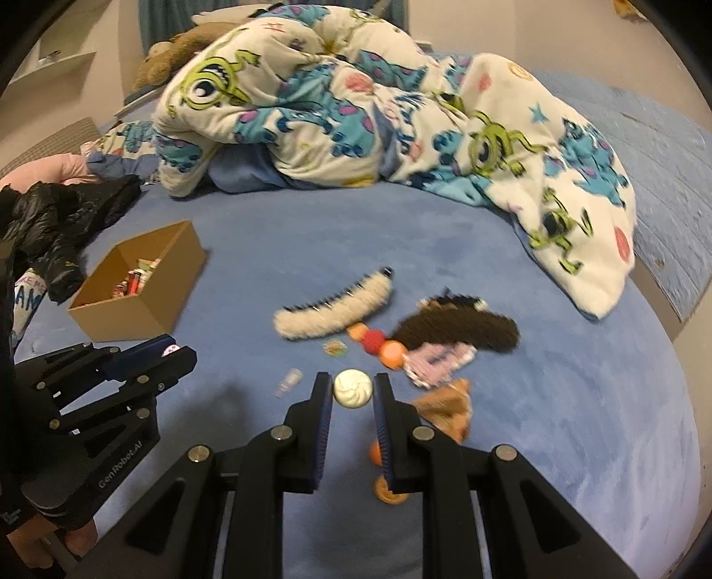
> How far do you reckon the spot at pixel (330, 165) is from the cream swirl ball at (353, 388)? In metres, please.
0.528 meters
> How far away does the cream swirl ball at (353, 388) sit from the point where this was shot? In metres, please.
0.117 meters
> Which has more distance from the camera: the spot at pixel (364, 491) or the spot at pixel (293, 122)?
the spot at pixel (293, 122)
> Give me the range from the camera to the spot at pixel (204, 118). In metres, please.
0.411 meters
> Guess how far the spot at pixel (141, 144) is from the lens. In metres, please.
0.857 meters
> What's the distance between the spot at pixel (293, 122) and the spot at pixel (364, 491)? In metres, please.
0.600 meters
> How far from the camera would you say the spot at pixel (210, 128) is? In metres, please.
0.433 meters
